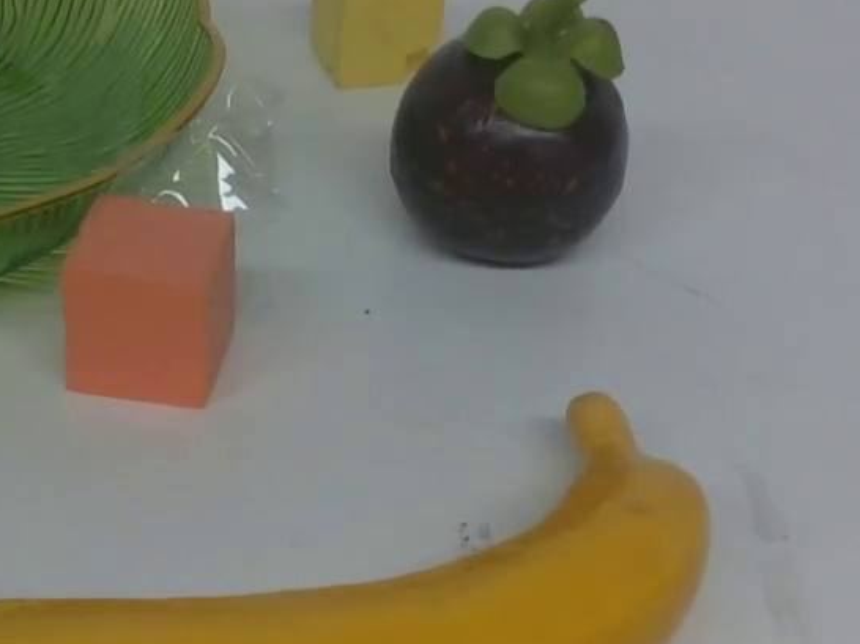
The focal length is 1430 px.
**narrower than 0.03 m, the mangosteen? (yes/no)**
No.

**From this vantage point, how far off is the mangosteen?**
The camera is 0.371 m from the mangosteen.

